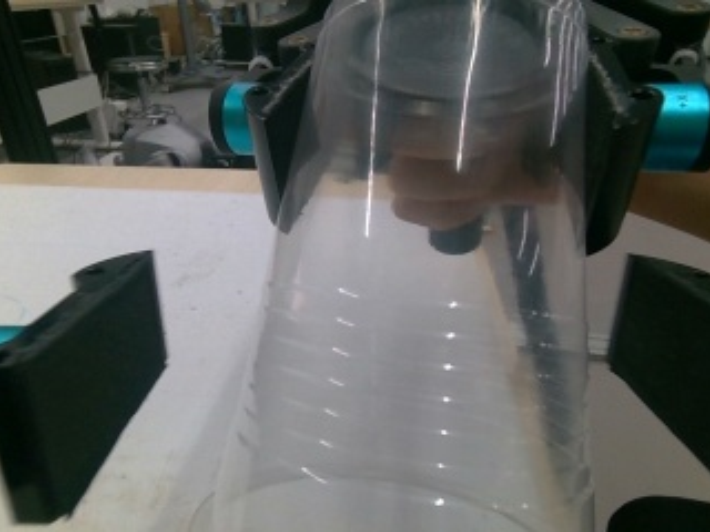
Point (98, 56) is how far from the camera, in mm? 2724 millimeters
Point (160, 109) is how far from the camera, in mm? 2971 millimeters
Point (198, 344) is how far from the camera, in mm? 288 millimeters
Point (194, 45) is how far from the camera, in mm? 4025 millimeters
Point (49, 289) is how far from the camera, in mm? 334 millimeters
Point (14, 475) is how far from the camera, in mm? 55 millimeters
